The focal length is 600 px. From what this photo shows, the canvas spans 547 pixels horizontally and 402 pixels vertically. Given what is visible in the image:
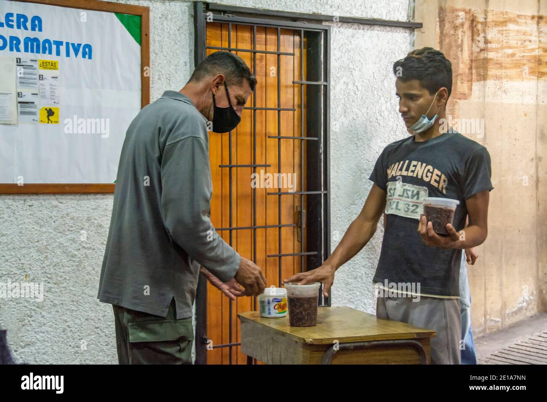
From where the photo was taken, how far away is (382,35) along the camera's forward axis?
16.0 ft

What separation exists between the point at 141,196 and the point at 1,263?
67.2 inches

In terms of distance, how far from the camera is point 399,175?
2957mm

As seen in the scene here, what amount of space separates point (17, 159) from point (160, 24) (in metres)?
1.29

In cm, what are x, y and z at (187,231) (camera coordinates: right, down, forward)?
(-34, 12, 236)

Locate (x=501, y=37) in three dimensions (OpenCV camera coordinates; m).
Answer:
(2.09, -1.50, 5.53)

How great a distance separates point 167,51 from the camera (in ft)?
13.4

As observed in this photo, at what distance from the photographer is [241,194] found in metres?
4.48

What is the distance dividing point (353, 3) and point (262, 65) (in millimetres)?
901

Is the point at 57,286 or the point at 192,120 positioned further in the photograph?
the point at 57,286

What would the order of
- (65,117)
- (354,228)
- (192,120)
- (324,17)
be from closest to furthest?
(192,120) < (354,228) < (65,117) < (324,17)

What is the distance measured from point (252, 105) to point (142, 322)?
2.41 meters

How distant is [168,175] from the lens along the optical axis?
92.8 inches

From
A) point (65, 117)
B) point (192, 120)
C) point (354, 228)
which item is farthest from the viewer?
point (65, 117)

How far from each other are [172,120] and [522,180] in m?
4.35

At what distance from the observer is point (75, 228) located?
386 cm

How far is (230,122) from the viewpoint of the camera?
291cm

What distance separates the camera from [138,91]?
4016 millimetres

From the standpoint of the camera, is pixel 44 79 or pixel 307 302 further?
pixel 44 79

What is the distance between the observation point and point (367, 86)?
482 cm

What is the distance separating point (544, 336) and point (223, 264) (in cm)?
422

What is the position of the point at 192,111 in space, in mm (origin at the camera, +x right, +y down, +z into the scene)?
(-330, -368, 2475)

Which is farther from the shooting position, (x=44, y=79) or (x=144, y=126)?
(x=44, y=79)
